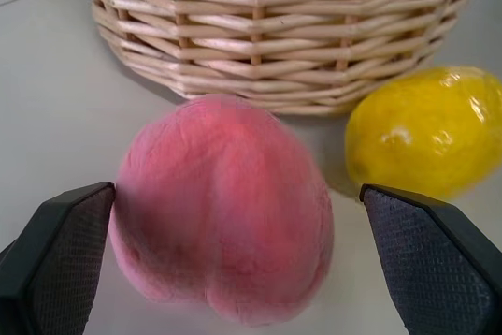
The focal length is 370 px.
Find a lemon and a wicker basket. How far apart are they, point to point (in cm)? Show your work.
Lemon: pixel (426, 135), depth ≈ 12.5 cm
Wicker basket: pixel (295, 28), depth ≈ 13.9 cm
Difference in the image plane ≈ 5.9 cm
Depth difference = 13.9 - 12.5 = 1.4 cm
Straight-line distance = √(difference in the image plane² + depth difference²) = √(5.9² + 1.4²) = 6.1 cm
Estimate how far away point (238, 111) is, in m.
0.097
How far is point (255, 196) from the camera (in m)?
0.086
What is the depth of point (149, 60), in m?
0.168
